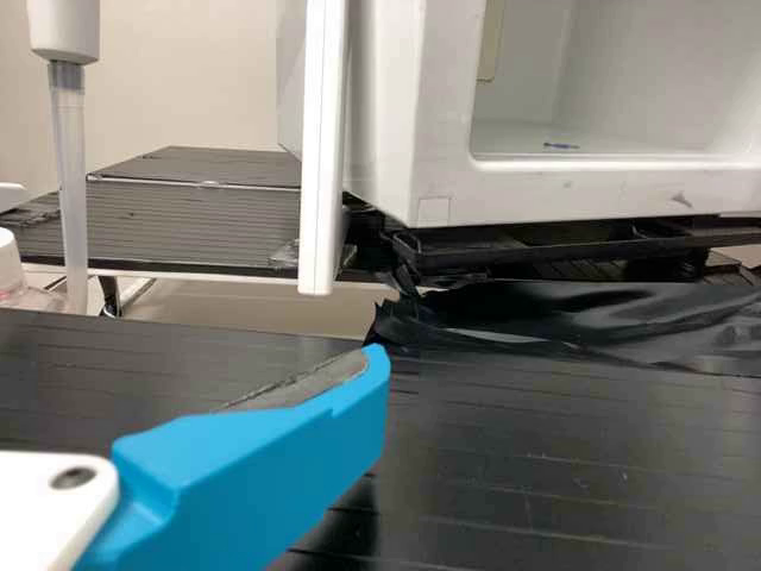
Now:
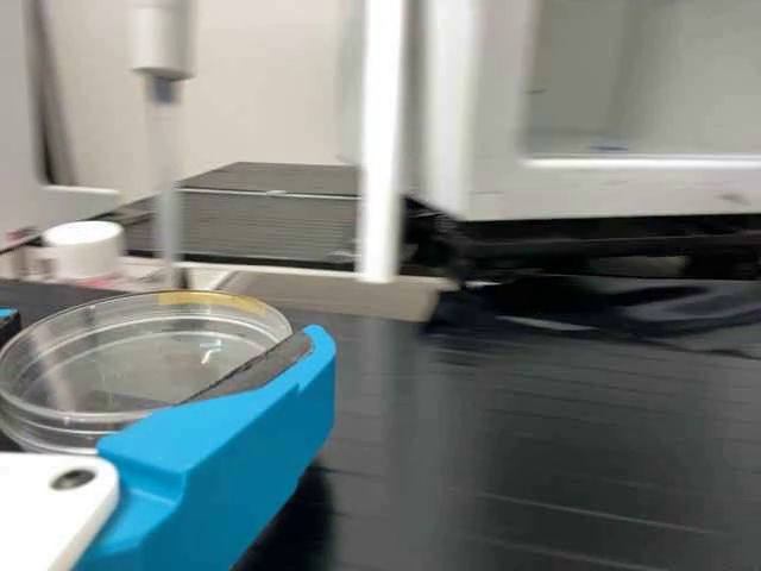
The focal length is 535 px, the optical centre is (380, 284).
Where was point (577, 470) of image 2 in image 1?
[530, 522]
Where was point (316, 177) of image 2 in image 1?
[255, 165]
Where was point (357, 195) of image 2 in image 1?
[300, 188]
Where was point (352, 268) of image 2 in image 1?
[295, 274]
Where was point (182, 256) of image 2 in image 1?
[98, 260]
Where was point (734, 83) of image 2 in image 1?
[678, 80]
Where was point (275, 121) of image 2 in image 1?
[211, 103]
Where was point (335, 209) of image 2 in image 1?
[278, 203]
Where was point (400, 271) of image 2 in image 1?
[339, 277]
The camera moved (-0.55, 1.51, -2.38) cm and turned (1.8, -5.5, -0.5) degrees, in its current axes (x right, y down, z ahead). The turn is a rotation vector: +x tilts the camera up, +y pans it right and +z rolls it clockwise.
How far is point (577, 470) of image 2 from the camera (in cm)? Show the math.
Match in image 1: (530, 522)
Lens distortion: small
With the camera's turn undone = (530, 522) rotated by (-1.8, 5.5, 0.5) degrees = (588, 552)
Parallax in y = 552 - 470 = 82 px
Pixels from centre = 552 - 284 = 268 px
Depth = (focal length × move down - pixels from centre × move ahead) / parallax = (535 × 1.51 - 268 × (-2.38)) / 82 = (807.85 - (-637.84)) / 82 = 1445.69 / 82 = 17.6 cm
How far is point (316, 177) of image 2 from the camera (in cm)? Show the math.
Match in image 1: (255, 165)
Lens distortion: small
With the camera's turn undone = (255, 165) rotated by (-1.8, 5.5, 0.5) degrees = (310, 184)
Parallax in y = 184 - 177 = 7 px, too small to triangulate
Estimated depth ≈ 79.1 cm
